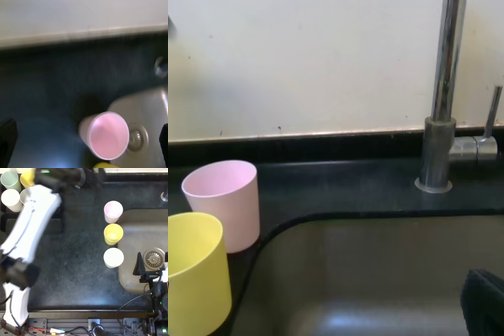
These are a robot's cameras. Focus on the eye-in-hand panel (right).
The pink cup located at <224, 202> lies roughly 0.213 m from the fingertips.
